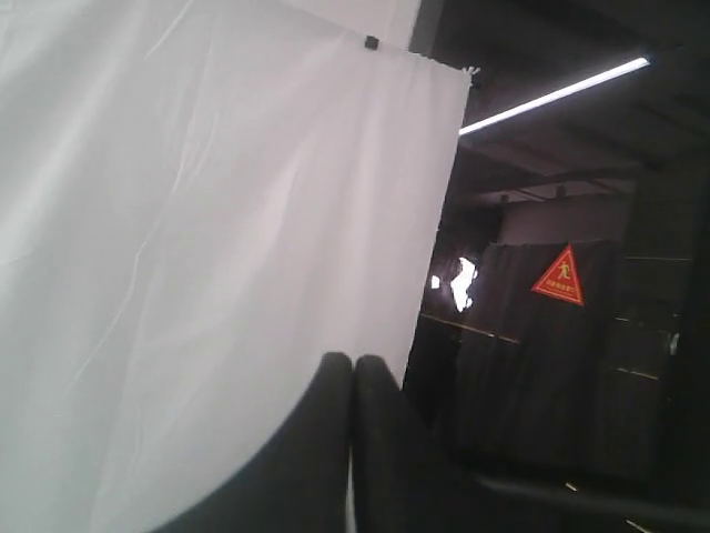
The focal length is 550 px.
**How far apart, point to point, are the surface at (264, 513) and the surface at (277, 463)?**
About 0.5 inches.

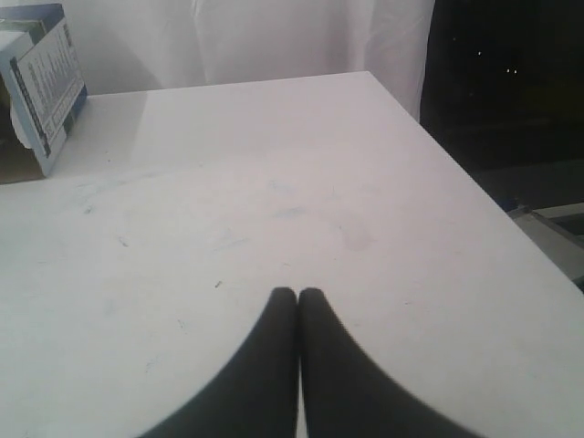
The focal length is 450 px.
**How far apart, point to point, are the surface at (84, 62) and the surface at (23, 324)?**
About 19.2 inches.

